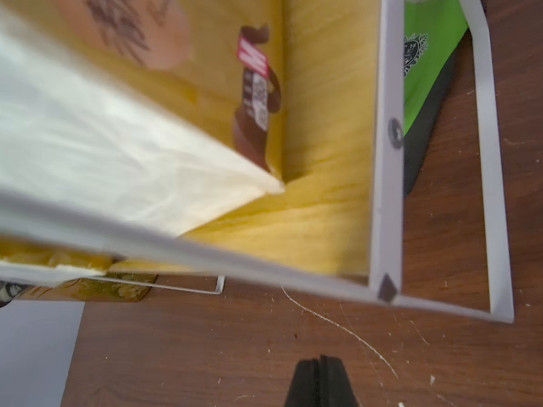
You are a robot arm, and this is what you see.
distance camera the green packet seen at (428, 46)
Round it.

About 0.22 metres.

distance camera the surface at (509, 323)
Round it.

About 0.16 metres.

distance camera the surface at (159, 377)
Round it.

About 0.41 metres.

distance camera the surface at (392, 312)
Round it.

About 0.21 metres.

